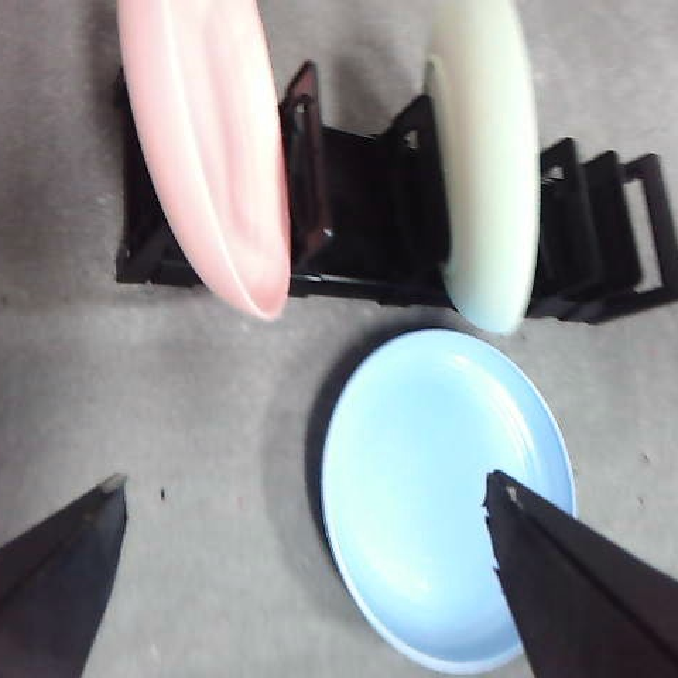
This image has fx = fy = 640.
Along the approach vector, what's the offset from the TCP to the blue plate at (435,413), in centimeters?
Something like 27.7 centimeters.
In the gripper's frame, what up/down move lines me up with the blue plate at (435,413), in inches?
The up/down offset of the blue plate at (435,413) from the tool axis, in the gripper's frame, is 4.9 inches down.
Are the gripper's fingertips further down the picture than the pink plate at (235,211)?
Yes.
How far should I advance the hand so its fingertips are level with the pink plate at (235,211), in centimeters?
22.1 centimeters or so.
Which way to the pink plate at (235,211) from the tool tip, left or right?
The pink plate at (235,211)? left.
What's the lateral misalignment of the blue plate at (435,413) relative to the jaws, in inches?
For the blue plate at (435,413): 3.3 inches to the right.
